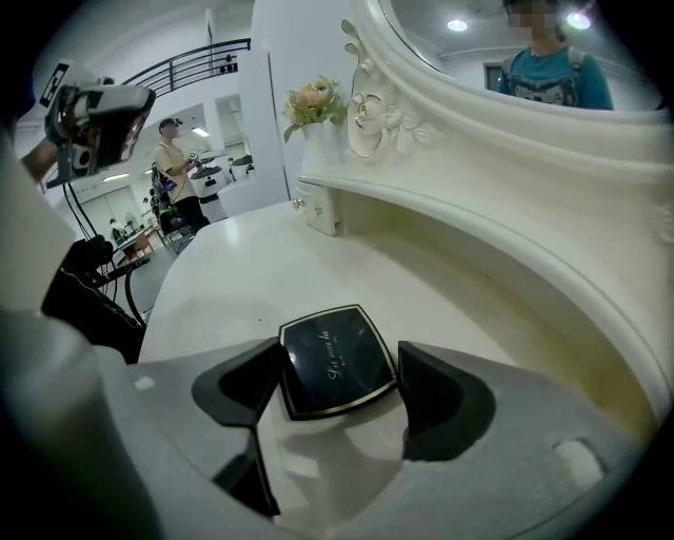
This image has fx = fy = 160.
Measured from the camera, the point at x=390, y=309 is 134 mm away.
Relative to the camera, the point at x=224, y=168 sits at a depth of 2017 mm.
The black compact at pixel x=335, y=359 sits 97 mm from the camera.
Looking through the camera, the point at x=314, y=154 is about 355 mm away.
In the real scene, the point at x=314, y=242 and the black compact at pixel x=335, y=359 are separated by 178 mm, point to point.
